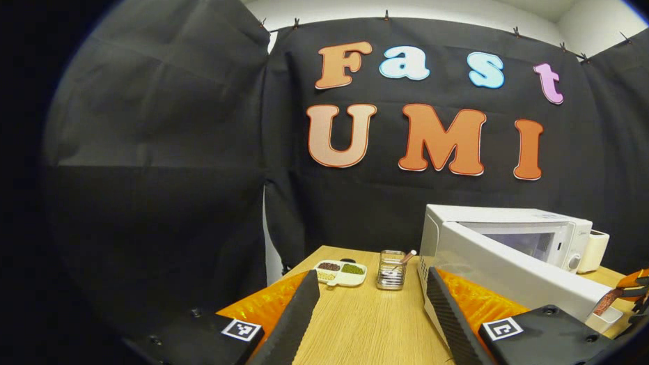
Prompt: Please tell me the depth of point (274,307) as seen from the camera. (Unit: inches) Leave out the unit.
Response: 4.1

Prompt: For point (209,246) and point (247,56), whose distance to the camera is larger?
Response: point (247,56)

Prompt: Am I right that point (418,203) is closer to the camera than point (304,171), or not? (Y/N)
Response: Y

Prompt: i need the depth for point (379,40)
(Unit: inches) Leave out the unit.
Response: 35.0

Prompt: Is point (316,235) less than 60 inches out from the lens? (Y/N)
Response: Y

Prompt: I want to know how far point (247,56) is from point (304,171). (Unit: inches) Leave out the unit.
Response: 27.9

